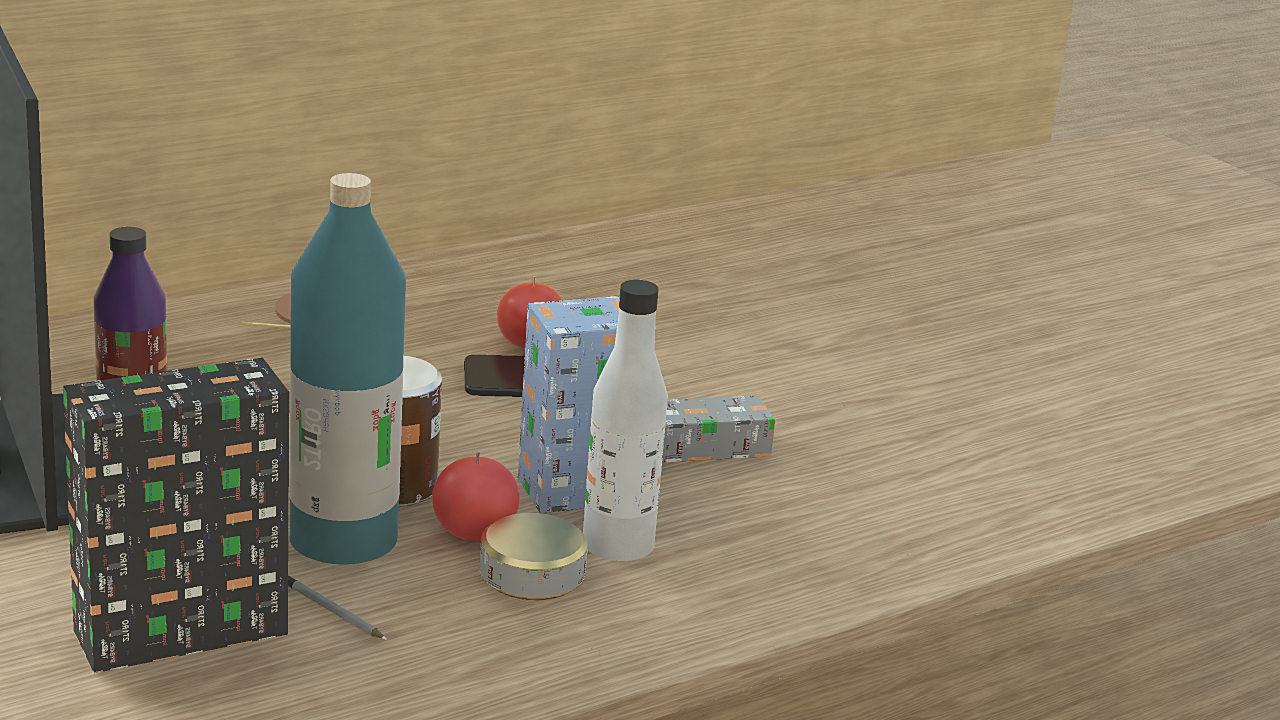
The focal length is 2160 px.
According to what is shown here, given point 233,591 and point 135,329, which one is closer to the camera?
point 233,591

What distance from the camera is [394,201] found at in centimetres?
247.5

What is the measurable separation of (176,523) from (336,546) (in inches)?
7.86

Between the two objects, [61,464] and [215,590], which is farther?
[61,464]

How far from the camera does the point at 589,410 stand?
1.798m

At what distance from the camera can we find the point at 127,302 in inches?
71.25

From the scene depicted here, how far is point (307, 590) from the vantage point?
167.7cm

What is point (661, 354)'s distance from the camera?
2.127 meters

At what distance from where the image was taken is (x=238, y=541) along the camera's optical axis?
5.172 feet

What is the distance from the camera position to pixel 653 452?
1733 mm

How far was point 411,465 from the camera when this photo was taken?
1799 mm

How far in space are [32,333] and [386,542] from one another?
354 mm

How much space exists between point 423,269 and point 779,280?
379mm

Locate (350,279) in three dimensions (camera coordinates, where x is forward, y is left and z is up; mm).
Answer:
(1630, 218, 61)

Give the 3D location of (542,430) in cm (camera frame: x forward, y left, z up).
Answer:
(179.8, 8.1, -5.9)

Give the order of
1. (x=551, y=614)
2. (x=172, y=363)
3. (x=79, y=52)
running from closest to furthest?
(x=551, y=614)
(x=172, y=363)
(x=79, y=52)

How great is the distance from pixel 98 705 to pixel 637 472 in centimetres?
45.7
